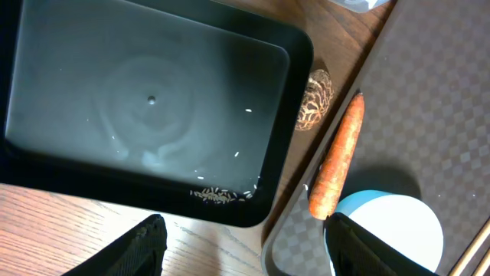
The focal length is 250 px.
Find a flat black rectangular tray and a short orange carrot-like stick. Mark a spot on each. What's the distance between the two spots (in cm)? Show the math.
Flat black rectangular tray: at (92, 46), depth ~ 23.0 cm
Short orange carrot-like stick: at (337, 165), depth ~ 25.4 cm
Gap in the image plane ~ 26.3 cm
Depth gap = 25.4 - 23.0 = 2.4 cm
Straight-line distance = sqrt(gap in the image plane**2 + depth gap**2) = sqrt(26.3**2 + 2.4**2) = 26.4 cm
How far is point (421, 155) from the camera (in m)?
0.286
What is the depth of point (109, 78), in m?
0.236
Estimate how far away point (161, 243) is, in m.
0.091
